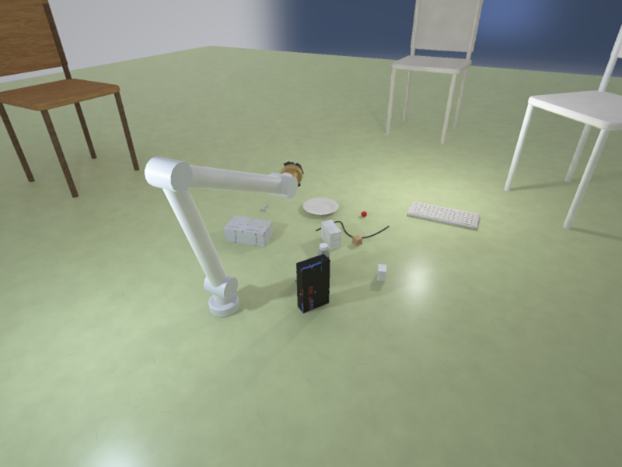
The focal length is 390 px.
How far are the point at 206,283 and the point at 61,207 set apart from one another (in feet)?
3.70

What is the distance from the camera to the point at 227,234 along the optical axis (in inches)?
63.24

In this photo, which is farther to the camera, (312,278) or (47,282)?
(47,282)

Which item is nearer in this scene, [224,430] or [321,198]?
[224,430]

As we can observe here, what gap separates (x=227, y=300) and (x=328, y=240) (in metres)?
0.49

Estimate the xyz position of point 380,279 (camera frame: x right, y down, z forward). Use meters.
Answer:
(0.248, 0.165, 1.401)

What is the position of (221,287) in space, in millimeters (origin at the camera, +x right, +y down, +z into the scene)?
(-272, 165, 1199)

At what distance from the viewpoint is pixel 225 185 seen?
3.456 feet

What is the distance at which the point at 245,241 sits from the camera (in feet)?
5.25

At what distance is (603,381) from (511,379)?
0.24m

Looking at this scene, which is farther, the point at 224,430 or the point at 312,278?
the point at 312,278

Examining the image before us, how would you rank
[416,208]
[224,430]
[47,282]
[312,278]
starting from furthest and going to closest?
1. [416,208]
2. [47,282]
3. [312,278]
4. [224,430]

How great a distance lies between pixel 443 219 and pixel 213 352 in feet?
3.72

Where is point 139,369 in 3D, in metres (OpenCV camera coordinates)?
(-0.475, 0.376, 1.088)

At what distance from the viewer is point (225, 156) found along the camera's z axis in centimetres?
241.8

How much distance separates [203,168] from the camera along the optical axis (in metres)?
0.99

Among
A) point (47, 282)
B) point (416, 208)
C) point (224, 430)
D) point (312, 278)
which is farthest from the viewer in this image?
point (416, 208)

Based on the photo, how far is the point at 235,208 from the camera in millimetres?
1858

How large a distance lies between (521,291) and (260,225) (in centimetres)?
99.4

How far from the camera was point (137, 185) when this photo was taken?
208.1 centimetres

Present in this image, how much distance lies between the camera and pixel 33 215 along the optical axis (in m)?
1.81

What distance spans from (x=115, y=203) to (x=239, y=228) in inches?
29.50

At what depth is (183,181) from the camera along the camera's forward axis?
928mm
